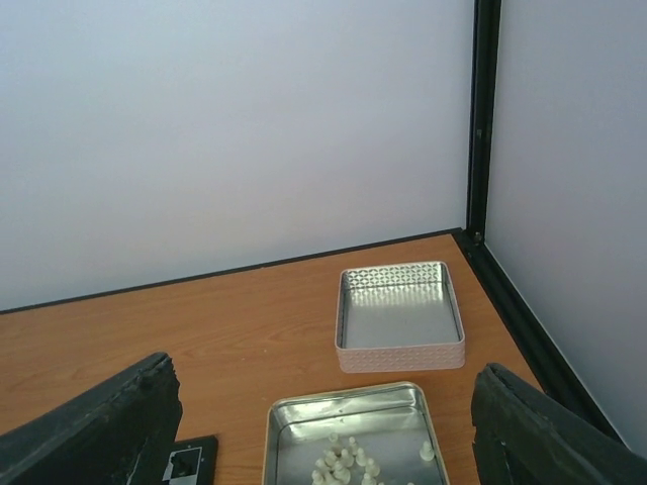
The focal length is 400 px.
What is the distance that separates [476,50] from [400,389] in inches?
20.33

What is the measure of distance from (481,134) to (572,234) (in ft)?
0.882

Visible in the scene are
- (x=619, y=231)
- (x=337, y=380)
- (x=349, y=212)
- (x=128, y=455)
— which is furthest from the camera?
(x=349, y=212)

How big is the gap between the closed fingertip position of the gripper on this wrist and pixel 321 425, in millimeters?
435

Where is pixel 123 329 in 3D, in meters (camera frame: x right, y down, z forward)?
(-0.360, 0.161, 0.709)

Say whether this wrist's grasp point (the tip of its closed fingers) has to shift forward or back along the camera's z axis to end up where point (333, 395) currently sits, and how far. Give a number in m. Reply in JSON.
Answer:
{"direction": "forward", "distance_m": 0.380}

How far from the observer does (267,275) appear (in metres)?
0.772

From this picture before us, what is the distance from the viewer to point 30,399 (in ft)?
2.009

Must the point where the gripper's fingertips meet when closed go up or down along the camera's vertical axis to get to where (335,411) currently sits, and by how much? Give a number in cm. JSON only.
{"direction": "down", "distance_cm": 17.9}

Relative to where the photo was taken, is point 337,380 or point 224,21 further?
point 224,21

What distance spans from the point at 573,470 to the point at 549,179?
0.542 metres

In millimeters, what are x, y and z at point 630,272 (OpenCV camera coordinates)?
(310, 32, 394)

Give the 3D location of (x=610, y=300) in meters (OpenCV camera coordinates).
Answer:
(0.317, 0.066, 0.432)

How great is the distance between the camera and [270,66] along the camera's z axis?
62.6cm

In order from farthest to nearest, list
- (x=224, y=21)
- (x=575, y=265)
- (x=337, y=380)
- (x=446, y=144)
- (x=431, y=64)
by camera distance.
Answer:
(x=446, y=144)
(x=431, y=64)
(x=224, y=21)
(x=337, y=380)
(x=575, y=265)

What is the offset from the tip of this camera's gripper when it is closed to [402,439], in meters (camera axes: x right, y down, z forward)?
(0.091, 0.198, 0.361)

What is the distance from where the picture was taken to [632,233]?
385mm

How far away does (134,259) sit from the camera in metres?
0.816

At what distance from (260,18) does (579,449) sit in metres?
0.654

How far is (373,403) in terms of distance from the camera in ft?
1.582

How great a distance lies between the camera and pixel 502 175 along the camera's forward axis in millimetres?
662

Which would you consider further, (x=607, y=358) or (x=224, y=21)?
(x=224, y=21)

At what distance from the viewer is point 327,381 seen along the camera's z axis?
1.801 feet

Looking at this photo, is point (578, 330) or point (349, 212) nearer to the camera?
point (578, 330)

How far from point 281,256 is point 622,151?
60.5 centimetres

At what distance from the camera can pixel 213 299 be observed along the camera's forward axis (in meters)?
0.738

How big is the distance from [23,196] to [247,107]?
17.80 inches
